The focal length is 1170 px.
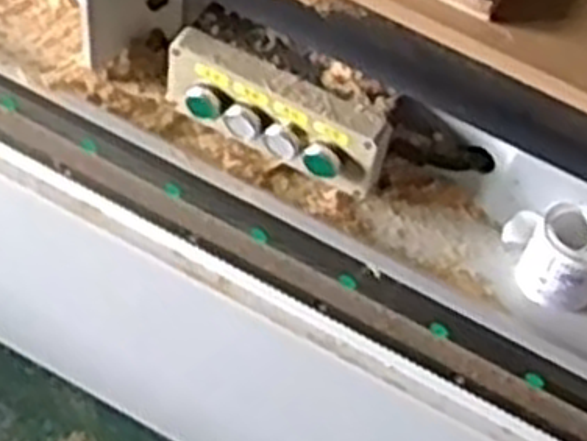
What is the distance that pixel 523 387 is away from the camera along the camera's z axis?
2.990 ft

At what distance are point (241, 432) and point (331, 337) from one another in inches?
12.80

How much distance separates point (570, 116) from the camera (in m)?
0.785

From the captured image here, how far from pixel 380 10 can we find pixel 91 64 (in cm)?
24.8

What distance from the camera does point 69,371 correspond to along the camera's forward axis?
4.769 feet

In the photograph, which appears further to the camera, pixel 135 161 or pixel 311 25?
pixel 135 161

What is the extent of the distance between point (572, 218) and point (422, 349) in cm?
17.5

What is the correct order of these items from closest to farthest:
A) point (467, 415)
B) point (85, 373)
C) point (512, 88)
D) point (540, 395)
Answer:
1. point (512, 88)
2. point (540, 395)
3. point (467, 415)
4. point (85, 373)

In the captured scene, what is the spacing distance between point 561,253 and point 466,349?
0.129 meters

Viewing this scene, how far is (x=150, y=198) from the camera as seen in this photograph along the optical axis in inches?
38.74

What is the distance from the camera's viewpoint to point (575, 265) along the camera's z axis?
2.670ft

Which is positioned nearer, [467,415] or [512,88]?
[512,88]

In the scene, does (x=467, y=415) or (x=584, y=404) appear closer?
(x=584, y=404)

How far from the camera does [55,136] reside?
995mm

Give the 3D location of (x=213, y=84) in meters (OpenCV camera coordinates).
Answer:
(-0.059, -0.100, 0.863)

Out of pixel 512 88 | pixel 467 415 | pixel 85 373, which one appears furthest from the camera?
pixel 85 373

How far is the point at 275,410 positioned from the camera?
129.9 centimetres

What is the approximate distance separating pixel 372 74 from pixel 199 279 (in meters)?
0.348

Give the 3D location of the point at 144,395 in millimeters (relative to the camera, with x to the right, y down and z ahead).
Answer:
(-177, 208, 1407)

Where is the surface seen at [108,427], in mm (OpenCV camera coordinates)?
(-253, 284, 1623)

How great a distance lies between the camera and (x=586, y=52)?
797 millimetres

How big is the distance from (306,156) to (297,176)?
4.2cm

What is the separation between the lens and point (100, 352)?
4.571ft
